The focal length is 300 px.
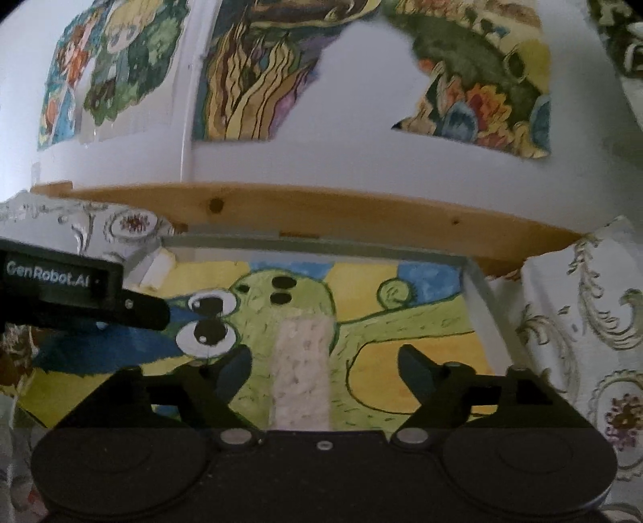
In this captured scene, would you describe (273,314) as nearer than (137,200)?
Yes

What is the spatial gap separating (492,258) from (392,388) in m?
0.199

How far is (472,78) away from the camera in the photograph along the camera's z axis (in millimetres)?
296

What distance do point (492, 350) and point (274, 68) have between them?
0.412 metres

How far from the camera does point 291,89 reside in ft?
1.109

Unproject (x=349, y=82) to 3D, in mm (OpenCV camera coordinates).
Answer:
(32, -250, 326)

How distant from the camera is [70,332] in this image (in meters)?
0.176

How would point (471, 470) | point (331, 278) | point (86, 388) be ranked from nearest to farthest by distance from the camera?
point (471, 470) → point (86, 388) → point (331, 278)

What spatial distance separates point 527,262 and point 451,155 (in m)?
0.173

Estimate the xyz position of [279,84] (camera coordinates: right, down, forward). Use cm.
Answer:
(-6.0, -25.6, 33.7)

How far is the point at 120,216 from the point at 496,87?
50.2 cm

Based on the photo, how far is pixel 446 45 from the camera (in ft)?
0.937

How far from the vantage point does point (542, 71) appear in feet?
0.874

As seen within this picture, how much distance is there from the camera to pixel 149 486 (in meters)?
0.034

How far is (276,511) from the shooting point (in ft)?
0.114

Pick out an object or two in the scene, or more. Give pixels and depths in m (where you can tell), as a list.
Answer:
- snack bar (302, 371)
- tray (480, 295): 0.244 m
- wooden ledge (321, 209): 0.317 m

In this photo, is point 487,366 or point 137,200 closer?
point 487,366

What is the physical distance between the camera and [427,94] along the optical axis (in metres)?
0.316
